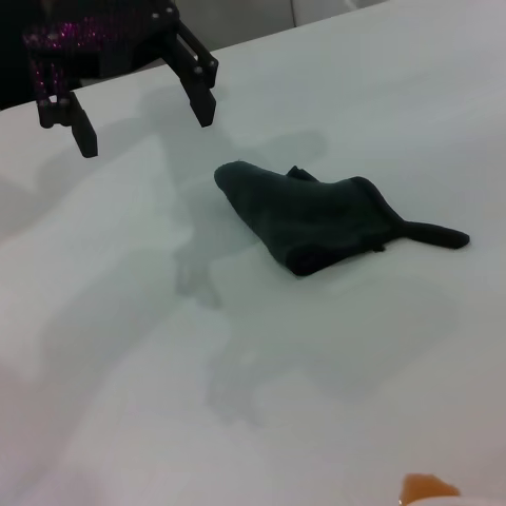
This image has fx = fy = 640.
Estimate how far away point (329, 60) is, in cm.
65.8
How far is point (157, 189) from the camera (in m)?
0.536
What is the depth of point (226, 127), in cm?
59.4
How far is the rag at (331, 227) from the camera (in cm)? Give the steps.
Actual size ≈ 15.9 cm
Edges: (237, 212), (459, 248)
Size in pixels = sqrt((459 - 237)^2 + (248 - 212)^2) = 225 px
Distance from the camera = focal length * actual size / size in pixels = 640 * 15.9 / 225 = 45.2 cm
